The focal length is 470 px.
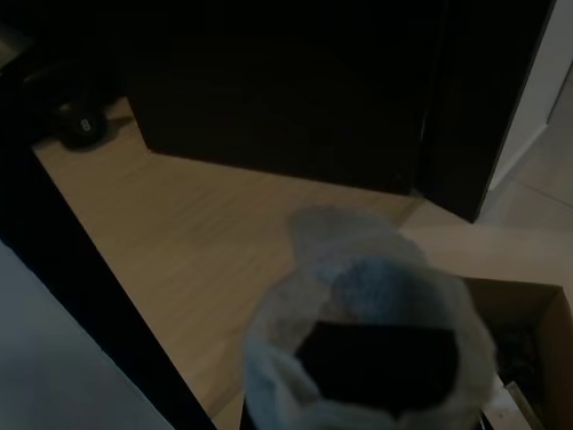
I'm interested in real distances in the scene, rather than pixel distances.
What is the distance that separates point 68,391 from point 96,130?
108.5cm

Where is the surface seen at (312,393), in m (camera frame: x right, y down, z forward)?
(0.006, 0.042, 0.104)

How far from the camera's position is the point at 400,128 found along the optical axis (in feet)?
3.087

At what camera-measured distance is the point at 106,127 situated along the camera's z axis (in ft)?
4.284

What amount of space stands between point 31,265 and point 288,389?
17.3 cm

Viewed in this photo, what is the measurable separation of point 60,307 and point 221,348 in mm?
635

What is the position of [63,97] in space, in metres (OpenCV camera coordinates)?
(-0.550, -0.288, 1.180)

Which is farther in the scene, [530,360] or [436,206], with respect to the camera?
[436,206]

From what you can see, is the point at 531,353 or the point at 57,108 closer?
the point at 531,353

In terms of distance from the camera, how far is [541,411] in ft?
2.232

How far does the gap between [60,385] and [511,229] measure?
939 millimetres

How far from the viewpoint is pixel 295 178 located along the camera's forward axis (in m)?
1.135

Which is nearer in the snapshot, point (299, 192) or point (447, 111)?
point (447, 111)

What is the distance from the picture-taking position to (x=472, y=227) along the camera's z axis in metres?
0.986

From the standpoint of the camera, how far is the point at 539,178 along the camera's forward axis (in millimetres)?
1061

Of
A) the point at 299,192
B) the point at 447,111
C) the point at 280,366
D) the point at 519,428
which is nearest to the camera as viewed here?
the point at 280,366

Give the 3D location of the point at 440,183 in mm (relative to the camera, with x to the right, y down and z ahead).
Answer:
(342, -69, 1001)

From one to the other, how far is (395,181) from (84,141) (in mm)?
812

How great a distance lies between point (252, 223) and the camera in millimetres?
1049

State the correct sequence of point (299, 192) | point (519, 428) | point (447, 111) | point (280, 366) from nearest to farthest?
point (280, 366)
point (519, 428)
point (447, 111)
point (299, 192)

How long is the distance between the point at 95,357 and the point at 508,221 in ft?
3.052

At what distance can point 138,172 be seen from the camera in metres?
1.202

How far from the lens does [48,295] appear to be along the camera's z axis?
0.790ft
